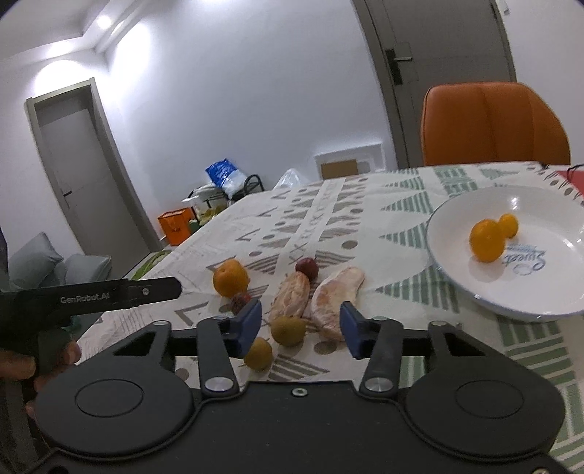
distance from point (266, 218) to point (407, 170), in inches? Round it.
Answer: approx. 11 in
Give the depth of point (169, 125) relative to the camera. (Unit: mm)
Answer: approx. 2021 mm
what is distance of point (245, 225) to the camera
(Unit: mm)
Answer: approx. 477 mm
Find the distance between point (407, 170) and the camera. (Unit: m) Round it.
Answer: approx. 0.48 m
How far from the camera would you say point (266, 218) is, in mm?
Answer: approx. 472 mm
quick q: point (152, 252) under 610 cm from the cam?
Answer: yep
